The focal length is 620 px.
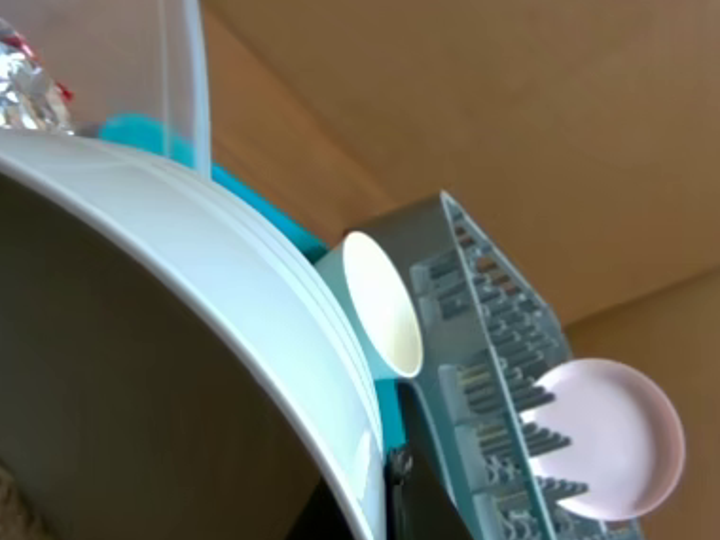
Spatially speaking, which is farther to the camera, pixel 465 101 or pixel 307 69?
pixel 465 101

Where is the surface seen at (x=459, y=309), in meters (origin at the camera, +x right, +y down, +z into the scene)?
(0.085, 0.033, 0.521)

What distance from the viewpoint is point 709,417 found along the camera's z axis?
3.521 feet

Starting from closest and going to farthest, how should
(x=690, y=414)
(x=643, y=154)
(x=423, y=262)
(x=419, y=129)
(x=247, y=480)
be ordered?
1. (x=247, y=480)
2. (x=423, y=262)
3. (x=419, y=129)
4. (x=643, y=154)
5. (x=690, y=414)

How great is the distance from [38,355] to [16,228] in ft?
0.096

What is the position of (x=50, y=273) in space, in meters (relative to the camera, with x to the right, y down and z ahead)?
(-0.055, 0.001, 0.111)

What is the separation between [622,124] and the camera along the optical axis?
2.495 ft

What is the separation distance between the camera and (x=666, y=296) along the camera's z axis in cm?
118.7

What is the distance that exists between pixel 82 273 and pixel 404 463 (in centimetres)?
6.6

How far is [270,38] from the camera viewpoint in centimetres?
59.0

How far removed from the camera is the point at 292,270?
9.8cm

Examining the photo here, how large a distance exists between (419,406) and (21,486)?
40.5cm

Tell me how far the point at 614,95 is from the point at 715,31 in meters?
0.122

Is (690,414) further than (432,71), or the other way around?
(690,414)

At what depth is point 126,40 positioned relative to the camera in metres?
0.276

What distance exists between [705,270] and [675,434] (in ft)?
1.790

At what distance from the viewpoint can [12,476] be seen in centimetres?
12.7

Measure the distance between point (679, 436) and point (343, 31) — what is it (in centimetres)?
58.2

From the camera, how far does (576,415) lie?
2.444 feet

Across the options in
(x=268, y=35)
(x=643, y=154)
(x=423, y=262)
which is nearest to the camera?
(x=423, y=262)

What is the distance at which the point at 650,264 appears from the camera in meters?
1.072

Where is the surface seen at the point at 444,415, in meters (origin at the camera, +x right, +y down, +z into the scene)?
(0.068, 0.118, 0.499)

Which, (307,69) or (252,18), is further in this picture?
(307,69)
